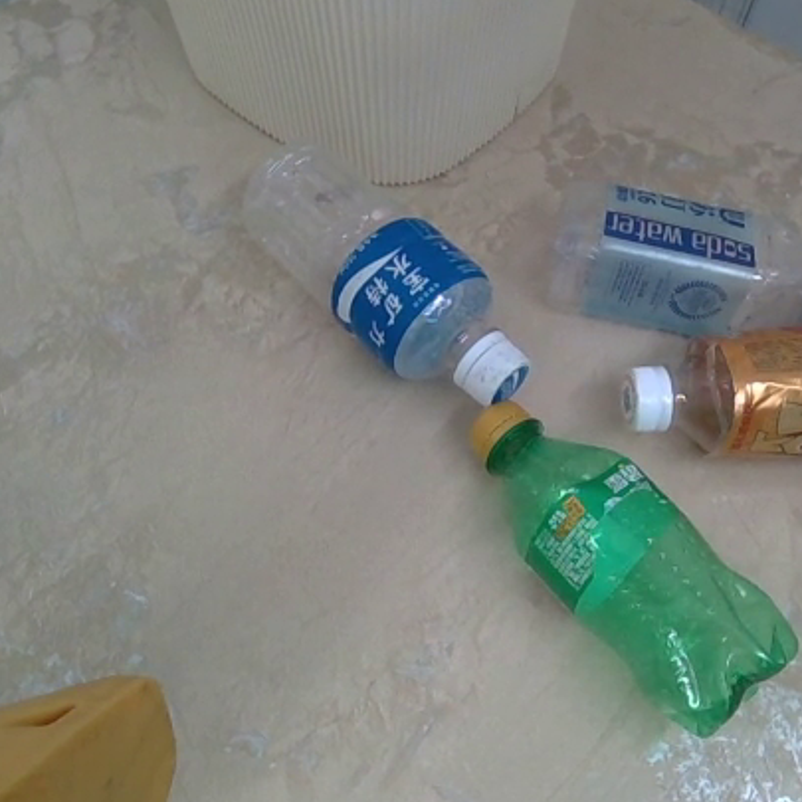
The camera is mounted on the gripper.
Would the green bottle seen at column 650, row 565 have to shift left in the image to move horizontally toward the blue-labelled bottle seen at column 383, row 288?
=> Yes.
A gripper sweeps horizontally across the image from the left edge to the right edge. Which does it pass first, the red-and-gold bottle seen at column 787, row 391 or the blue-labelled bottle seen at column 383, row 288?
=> The blue-labelled bottle.
